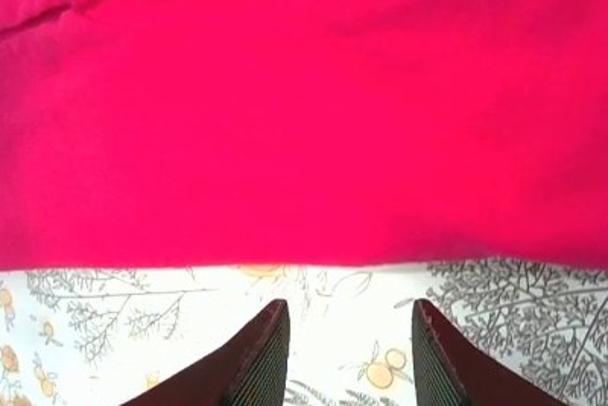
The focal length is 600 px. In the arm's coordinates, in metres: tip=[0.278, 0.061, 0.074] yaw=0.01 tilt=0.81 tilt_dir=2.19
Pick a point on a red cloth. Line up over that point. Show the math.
Red cloth: at (298, 61)
Going straight down, the gripper lands at: (444, 255)
Error right in the image ≈ -0.057 m
Error up in the image ≈ 0.064 m
Image right, in the arm's axes = (cos(yaw), sin(yaw)) = (cos(0.01), sin(0.01)) = (1.000, 0.010)
Image up, in the arm's axes = (-sin(yaw), cos(yaw)) = (-0.010, 1.000)
Move = error right × image right + error up × image up = -0.057 × (1.000, 0.010) + 0.064 × (-0.010, 1.000) = (-0.058, 0.063) m
Target = tip + move = (0.278, 0.061) + (-0.058, 0.063) = (0.220, 0.124) m
Length of the move = √((-0.058)² + 0.063²) = 0.086 m
Already lined up (within 0.02 m)? 0.086 ≥ 0.02, so no
